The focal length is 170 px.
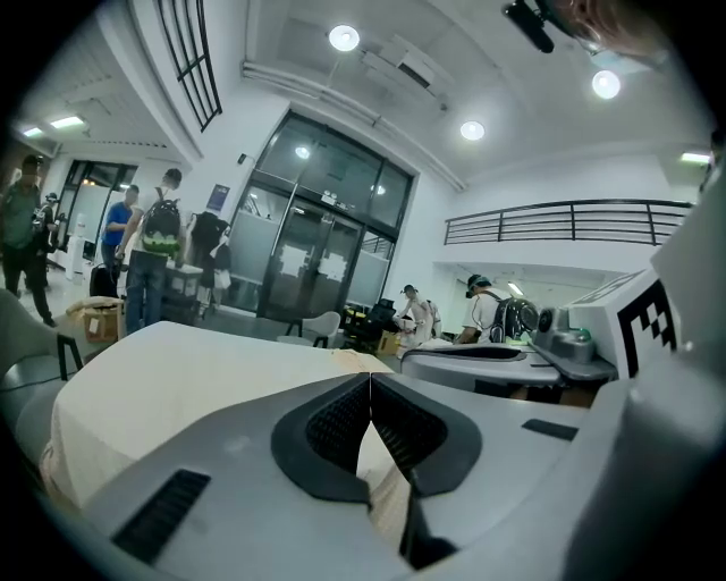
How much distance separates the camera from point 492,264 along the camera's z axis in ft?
10.18

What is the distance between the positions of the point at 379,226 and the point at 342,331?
248.6 cm

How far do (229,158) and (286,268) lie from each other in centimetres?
226.8

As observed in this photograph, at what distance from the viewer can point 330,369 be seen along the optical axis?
0.68 m

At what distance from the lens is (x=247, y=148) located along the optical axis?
212.4 cm

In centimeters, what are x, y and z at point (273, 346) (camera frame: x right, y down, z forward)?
(-42.5, 25.9, 70.7)

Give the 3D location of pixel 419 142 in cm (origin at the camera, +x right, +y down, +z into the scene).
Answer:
(122.0, -348.2, 321.1)

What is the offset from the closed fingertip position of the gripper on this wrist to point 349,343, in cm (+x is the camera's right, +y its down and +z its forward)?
(-31.4, 89.3, 285.2)

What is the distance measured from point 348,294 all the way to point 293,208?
2078 mm

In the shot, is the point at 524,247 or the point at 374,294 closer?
the point at 524,247

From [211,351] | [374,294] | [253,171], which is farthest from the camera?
[374,294]

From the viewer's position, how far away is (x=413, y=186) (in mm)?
3951

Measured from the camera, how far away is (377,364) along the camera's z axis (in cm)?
84.4

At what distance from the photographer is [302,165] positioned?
2.91 m

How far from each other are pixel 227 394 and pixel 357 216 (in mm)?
3653

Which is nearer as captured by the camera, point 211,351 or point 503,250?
point 211,351

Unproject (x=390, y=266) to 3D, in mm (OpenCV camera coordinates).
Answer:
(555, -566, 3994)

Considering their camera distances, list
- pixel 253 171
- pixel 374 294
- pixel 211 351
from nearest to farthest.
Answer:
pixel 211 351, pixel 253 171, pixel 374 294

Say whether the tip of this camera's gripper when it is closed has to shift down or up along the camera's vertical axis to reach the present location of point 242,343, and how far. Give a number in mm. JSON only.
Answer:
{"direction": "down", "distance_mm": 177}

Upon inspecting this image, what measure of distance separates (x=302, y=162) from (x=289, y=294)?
2.70 m

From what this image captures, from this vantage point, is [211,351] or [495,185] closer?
[211,351]

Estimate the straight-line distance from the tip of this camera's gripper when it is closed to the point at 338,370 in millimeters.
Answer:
659

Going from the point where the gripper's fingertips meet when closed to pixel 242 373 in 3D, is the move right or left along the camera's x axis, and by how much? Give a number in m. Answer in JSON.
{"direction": "left", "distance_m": 0.414}

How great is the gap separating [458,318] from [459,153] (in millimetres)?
4551

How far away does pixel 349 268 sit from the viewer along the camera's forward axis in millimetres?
3580

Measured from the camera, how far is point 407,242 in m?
3.87

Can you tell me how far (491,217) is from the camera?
3.18 meters
